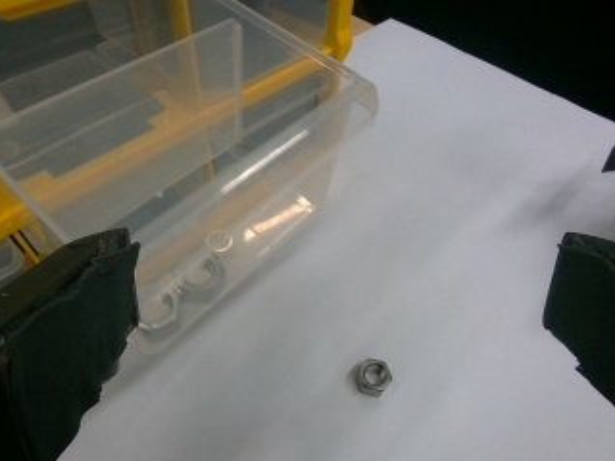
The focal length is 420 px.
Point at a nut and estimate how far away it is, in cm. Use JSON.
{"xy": [373, 377], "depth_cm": 27.6}
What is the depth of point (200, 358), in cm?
27.8
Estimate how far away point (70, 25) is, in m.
0.18
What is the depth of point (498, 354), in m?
0.29
